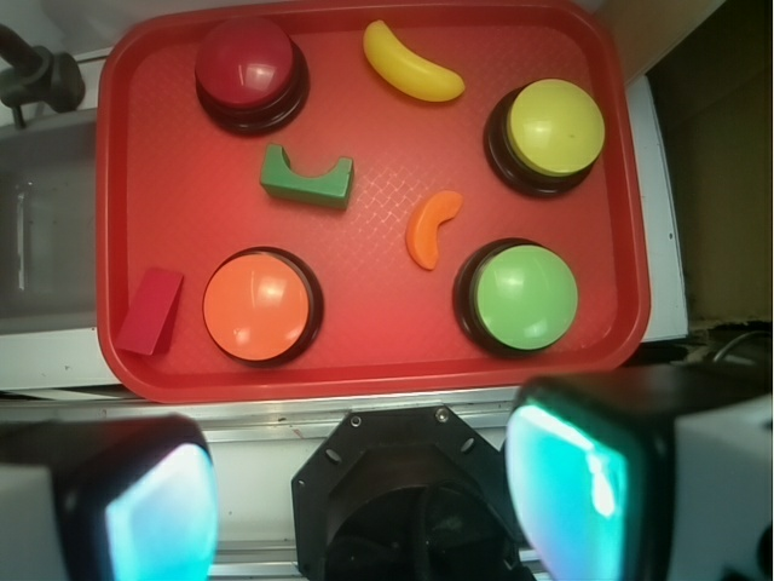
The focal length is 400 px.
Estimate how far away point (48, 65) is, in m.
0.279
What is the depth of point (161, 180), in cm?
30.0
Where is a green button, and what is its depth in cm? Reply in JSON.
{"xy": [524, 295], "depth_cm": 26.1}
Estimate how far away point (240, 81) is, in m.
0.272
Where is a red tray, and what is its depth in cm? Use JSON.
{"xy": [157, 363], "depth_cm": 29.2}
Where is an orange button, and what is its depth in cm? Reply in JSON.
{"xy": [259, 306], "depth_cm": 26.3}
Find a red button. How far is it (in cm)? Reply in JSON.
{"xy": [249, 67], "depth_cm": 27.1}
